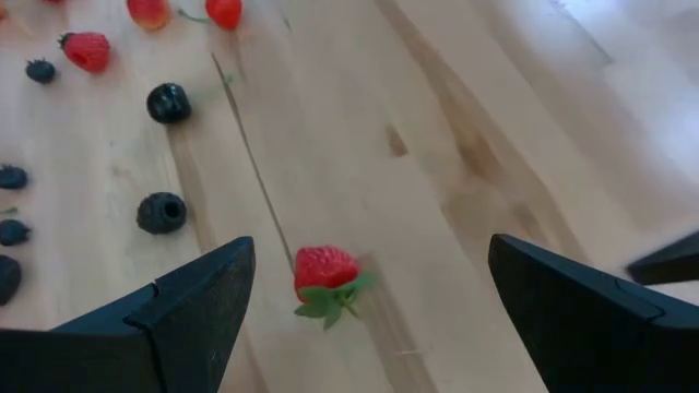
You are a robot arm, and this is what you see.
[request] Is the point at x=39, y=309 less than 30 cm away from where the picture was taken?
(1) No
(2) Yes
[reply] (2) Yes
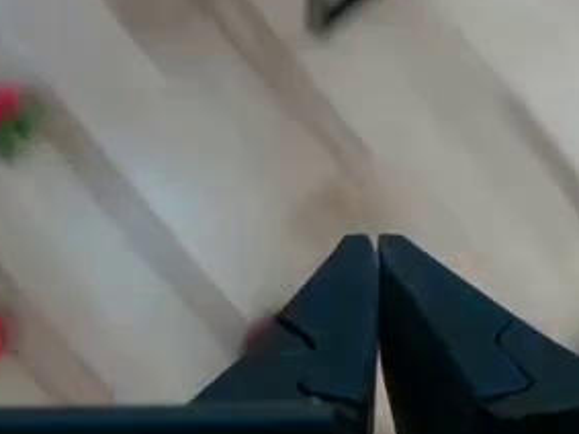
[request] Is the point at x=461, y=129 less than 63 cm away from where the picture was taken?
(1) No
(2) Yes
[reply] (2) Yes
